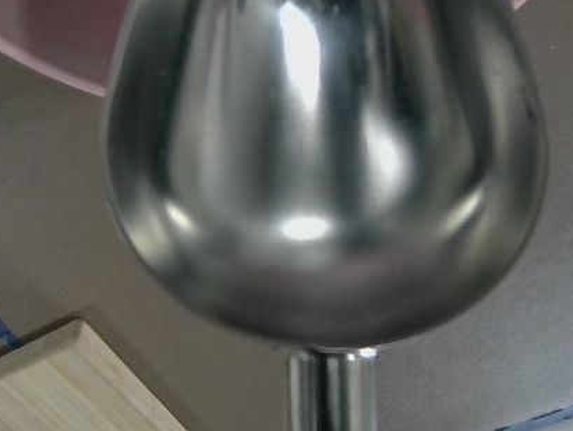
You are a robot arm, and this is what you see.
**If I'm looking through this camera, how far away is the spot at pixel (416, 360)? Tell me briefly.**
The spot at pixel (416, 360) appears at a camera distance of 36.5 centimetres.

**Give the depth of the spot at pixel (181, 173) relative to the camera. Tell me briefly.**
Along the camera's viewing axis, the spot at pixel (181, 173) is 12.0 centimetres out.

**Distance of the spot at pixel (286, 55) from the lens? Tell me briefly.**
From the viewpoint of this photo, the spot at pixel (286, 55) is 11.8 centimetres away.

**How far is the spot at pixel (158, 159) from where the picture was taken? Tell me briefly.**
The estimated depth of the spot at pixel (158, 159) from the camera is 12.2 centimetres.

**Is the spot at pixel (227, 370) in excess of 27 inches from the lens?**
No

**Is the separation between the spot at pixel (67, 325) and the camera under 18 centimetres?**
No

